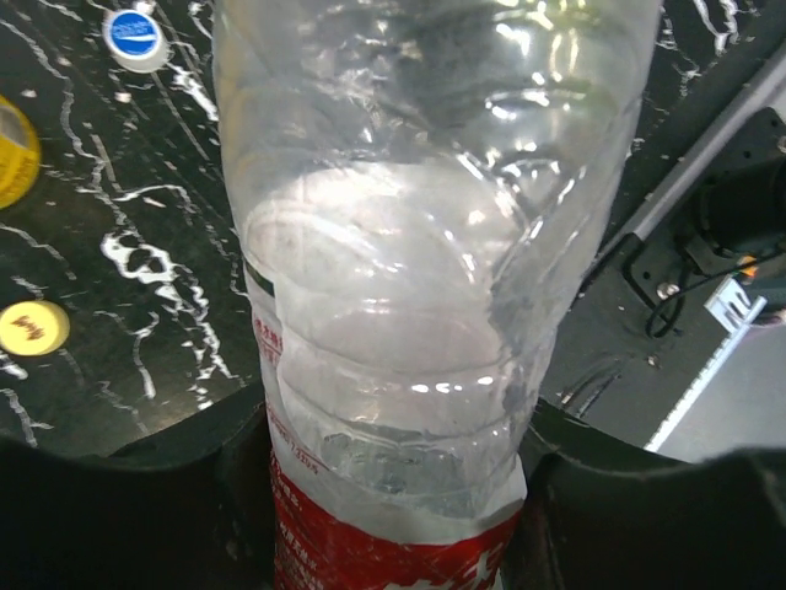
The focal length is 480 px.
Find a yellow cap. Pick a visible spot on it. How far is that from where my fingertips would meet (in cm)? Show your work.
Where the fingertips would meet: pixel (388, 361), depth ≈ 14.9 cm
Yellow cap: pixel (33, 326), depth ≈ 25.9 cm
Ahead = object depth - fingertip depth = 25.9 - 14.9 = 11.0 cm
Right of the fingertips ≈ -19.5 cm
Down from the fingertips ≈ -0.5 cm
Total distance = sqrt(ahead^2 + right^2 + down^2) = sqrt(11.0^2 + (-19.5)^2 + (-0.5)^2) = 22.4 cm
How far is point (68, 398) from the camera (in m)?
0.272
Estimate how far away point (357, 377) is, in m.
0.065
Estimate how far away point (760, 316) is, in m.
0.392
